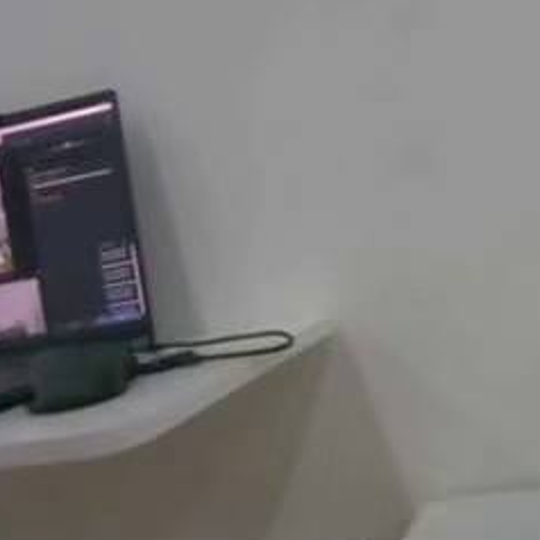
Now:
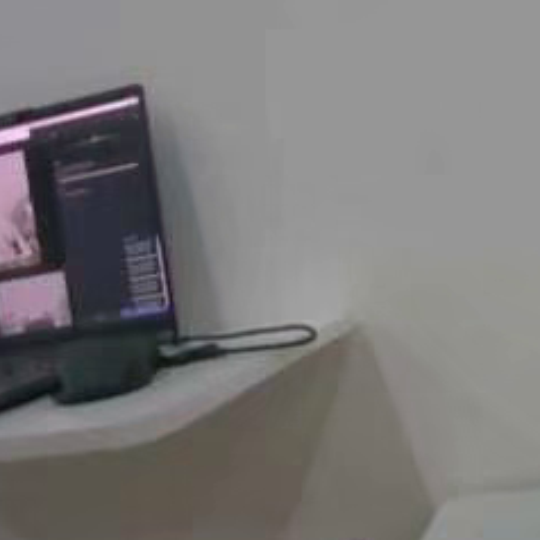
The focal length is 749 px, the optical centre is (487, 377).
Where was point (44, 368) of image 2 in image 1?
[16, 377]
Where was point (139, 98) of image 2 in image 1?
[112, 104]
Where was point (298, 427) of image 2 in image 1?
[276, 433]
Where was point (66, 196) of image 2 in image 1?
[39, 202]
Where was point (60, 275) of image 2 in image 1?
[33, 282]
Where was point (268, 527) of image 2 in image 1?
[248, 533]
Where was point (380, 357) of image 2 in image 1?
[358, 361]
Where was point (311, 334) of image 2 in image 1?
[288, 340]
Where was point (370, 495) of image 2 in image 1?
[350, 500]
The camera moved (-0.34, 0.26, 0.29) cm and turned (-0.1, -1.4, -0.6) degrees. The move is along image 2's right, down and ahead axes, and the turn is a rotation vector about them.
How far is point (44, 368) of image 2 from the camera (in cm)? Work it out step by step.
Same point in image 1: (16, 377)
Lens distortion: small
Without the rotation = (16, 377) rotated by (0.1, 1.4, 0.6) degrees = (41, 371)
Shift in x = 41 - 44 = -3 px, too small to triangulate
Depth by eye: about 61.7 cm
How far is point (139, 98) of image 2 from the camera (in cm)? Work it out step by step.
Same point in image 1: (112, 104)
Lens distortion: small
Without the rotation = (112, 104) rotated by (0.1, 1.4, 0.6) degrees = (137, 102)
Shift in y = 102 - 98 = 4 px, too small to triangulate
Depth by eye: about 73.1 cm
